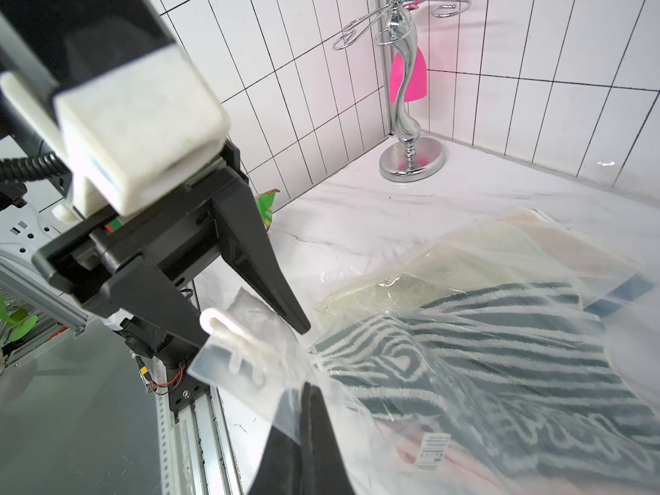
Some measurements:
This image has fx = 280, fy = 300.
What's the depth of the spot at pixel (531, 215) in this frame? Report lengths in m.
Roughly 0.538 m.
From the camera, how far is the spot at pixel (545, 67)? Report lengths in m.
Roughly 0.528 m.
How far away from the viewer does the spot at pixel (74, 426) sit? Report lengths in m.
Roughly 0.450 m.
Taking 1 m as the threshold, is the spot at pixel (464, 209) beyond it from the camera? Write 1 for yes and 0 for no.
0
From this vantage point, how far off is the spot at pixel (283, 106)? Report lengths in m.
Roughly 0.690 m.
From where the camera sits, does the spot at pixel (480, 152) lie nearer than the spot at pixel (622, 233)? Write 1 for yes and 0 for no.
0
